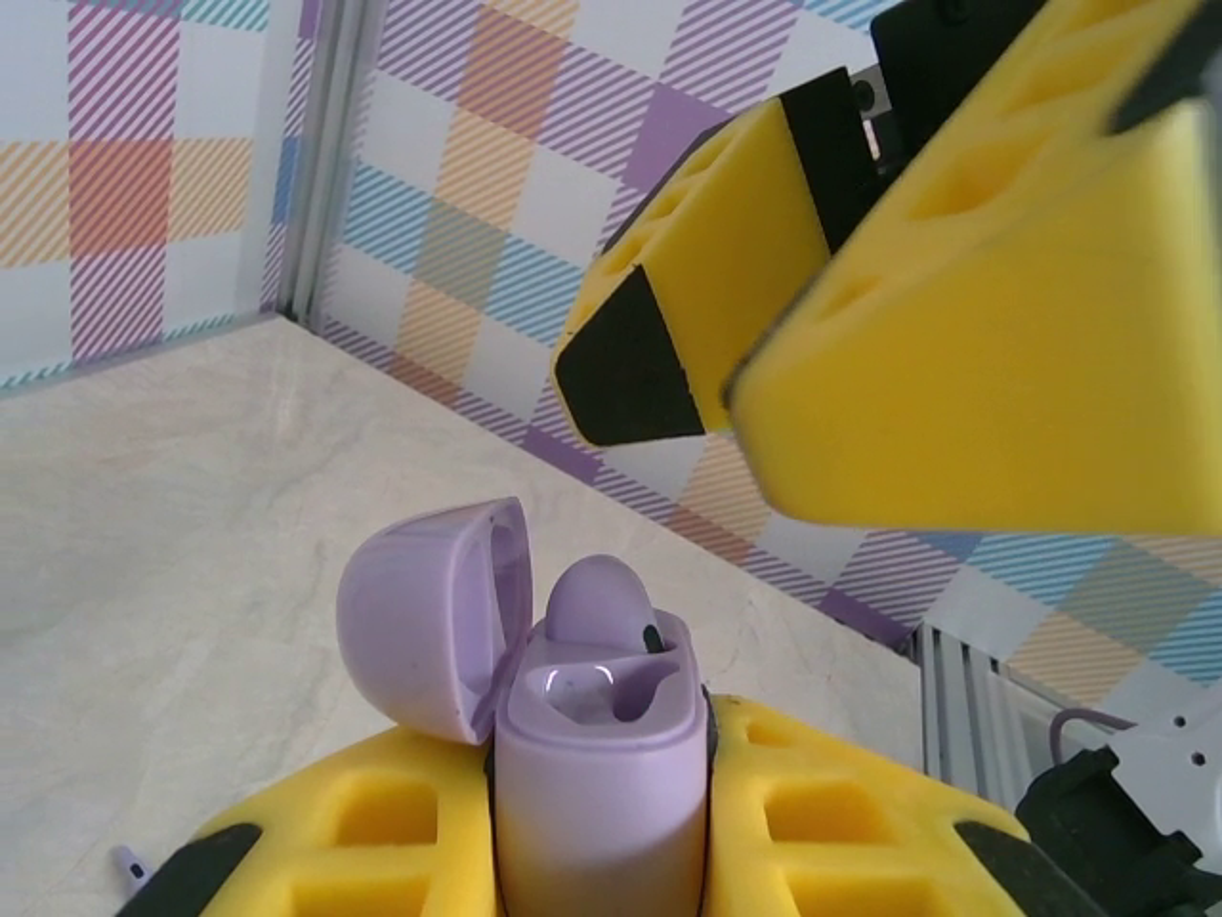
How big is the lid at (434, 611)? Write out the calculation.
Actual size ≈ 2.1 cm
Edge pixels: (429, 517), (442, 738)
Size in pixels = √((442 − 429)² + (738 − 517)²) = 221 px
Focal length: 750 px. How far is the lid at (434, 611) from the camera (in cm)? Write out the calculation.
Depth = focal length × actual size / size in pixels = 750 × 2.1 / 221 = 7.1 cm
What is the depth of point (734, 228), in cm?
12.3
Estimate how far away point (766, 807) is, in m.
0.066
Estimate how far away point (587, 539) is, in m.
0.645
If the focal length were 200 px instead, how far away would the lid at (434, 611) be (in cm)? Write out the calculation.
Depth = focal length × actual size / size in pixels = 200 × 2.1 / 221 = 1.9 cm
